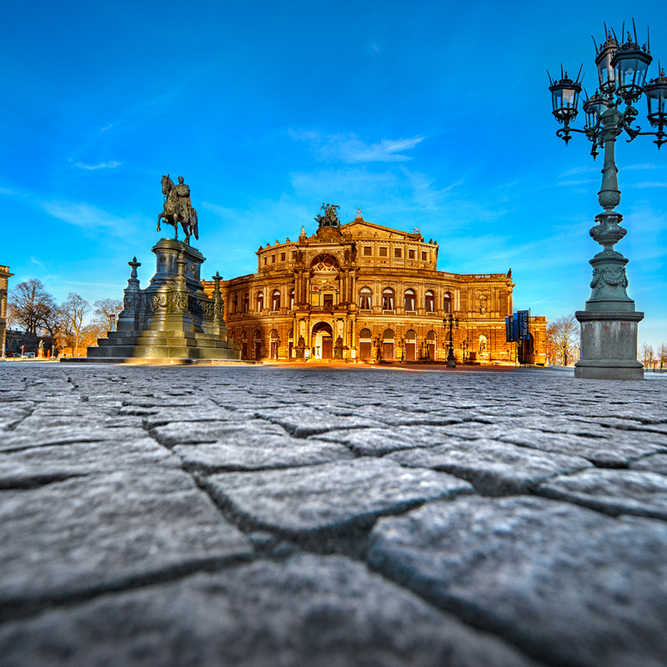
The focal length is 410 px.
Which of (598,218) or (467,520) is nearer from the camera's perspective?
(467,520)

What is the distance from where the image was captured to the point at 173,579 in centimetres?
64

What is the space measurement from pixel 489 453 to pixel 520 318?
33.9 meters

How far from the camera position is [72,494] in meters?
1.04

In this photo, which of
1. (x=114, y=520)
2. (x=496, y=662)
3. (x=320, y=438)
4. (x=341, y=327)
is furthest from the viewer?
(x=341, y=327)

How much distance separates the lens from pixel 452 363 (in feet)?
86.9

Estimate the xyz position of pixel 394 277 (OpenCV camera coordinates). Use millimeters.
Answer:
(6627, -6086, 44438)

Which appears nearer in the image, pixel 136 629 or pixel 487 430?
pixel 136 629

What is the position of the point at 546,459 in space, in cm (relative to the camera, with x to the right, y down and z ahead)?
(76, 45, 147)

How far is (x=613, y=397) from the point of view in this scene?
14.5ft

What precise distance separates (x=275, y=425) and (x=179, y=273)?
15261mm

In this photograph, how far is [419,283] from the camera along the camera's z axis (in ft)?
148

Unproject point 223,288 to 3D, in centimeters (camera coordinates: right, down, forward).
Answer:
(-1393, -577, 5222)

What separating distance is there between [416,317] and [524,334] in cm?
1321

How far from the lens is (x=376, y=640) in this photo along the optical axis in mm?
502

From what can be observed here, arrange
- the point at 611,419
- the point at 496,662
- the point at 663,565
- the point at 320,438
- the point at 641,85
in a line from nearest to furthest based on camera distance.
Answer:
the point at 496,662 < the point at 663,565 < the point at 320,438 < the point at 611,419 < the point at 641,85

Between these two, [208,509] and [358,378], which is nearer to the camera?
[208,509]

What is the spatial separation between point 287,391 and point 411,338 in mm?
40586

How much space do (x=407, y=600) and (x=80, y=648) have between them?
1.37 ft

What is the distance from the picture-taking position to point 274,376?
28.2 feet

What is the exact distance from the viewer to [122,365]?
11398 millimetres

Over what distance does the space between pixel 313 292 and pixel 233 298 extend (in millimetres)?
13817

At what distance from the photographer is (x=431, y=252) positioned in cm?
5222
